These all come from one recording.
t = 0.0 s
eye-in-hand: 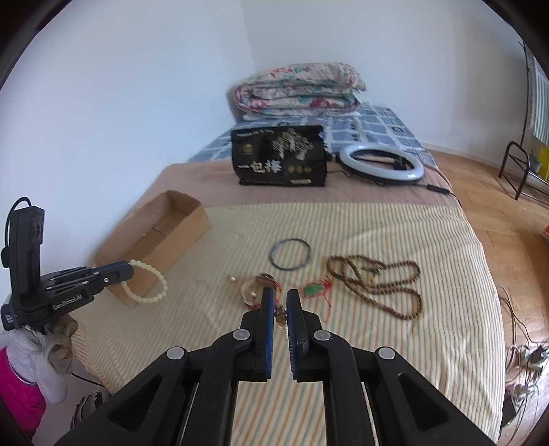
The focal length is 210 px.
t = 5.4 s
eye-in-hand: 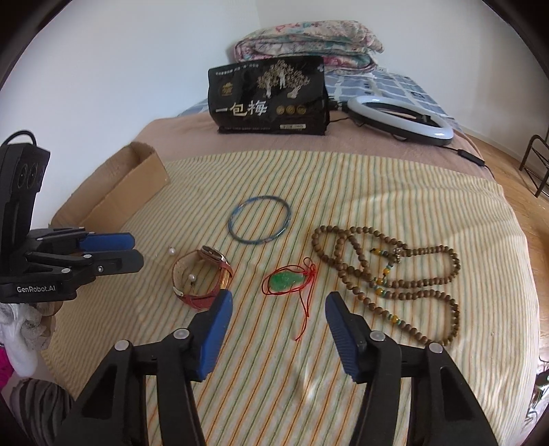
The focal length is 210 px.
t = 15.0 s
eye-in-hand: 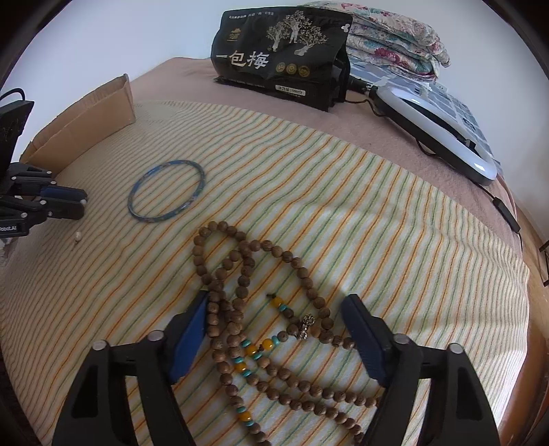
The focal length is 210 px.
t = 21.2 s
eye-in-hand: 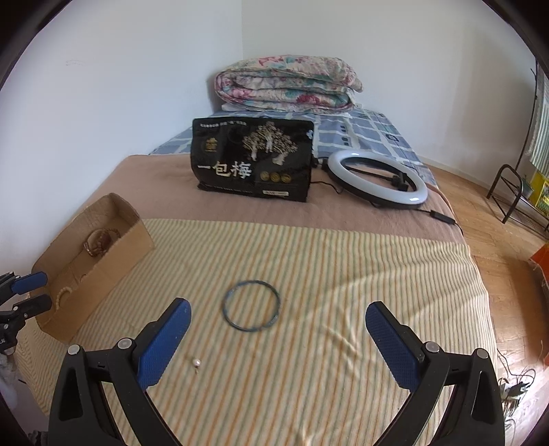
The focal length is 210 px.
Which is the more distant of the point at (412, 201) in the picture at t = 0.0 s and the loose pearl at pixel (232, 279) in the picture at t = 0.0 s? the point at (412, 201) in the picture at t = 0.0 s
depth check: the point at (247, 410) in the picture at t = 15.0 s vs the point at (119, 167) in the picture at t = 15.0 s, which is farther the point at (119, 167) in the picture at t = 15.0 s
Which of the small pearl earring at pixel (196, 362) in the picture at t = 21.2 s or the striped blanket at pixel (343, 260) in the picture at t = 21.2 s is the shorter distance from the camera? the small pearl earring
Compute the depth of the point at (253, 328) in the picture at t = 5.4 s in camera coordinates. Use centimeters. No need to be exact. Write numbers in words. sixteen centimetres
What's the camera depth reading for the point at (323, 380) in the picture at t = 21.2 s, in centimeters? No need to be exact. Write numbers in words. eighteen centimetres
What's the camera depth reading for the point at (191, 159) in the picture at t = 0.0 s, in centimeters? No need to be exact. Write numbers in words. eighty-three centimetres
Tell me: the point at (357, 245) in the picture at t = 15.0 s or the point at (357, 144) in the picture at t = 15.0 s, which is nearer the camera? the point at (357, 245) in the picture at t = 15.0 s
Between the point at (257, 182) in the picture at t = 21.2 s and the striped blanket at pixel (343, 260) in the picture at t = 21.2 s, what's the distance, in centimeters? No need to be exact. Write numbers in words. twenty centimetres
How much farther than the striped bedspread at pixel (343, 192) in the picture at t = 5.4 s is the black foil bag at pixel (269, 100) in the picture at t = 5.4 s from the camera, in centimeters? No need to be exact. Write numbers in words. eight centimetres
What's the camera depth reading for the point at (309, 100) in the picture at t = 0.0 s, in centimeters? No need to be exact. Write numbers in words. ninety-eight centimetres
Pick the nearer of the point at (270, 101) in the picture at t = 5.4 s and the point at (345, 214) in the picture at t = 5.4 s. the point at (345, 214) in the picture at t = 5.4 s
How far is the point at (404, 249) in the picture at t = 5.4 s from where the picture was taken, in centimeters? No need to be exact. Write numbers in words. seventeen centimetres
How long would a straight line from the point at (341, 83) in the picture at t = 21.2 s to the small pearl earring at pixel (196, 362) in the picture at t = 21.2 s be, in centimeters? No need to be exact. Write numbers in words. one hundred ten centimetres
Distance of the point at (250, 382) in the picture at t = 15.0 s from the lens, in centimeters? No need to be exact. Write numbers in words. nine centimetres
